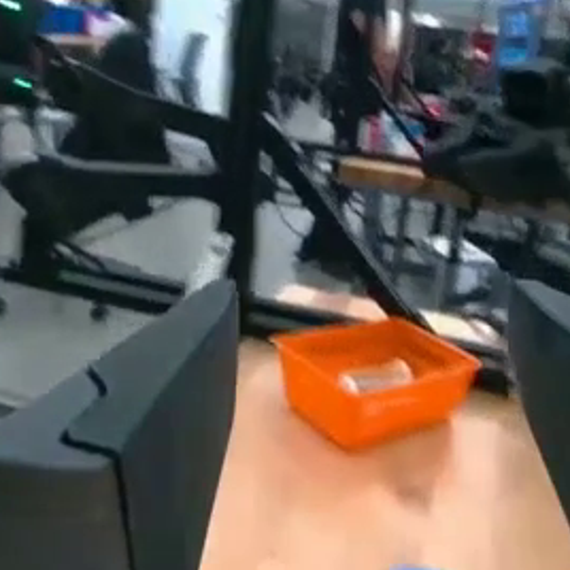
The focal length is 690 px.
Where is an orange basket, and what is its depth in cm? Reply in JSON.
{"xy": [360, 420], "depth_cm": 54.4}
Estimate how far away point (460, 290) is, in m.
3.066
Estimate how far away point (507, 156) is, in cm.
54.0
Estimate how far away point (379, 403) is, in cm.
55.0
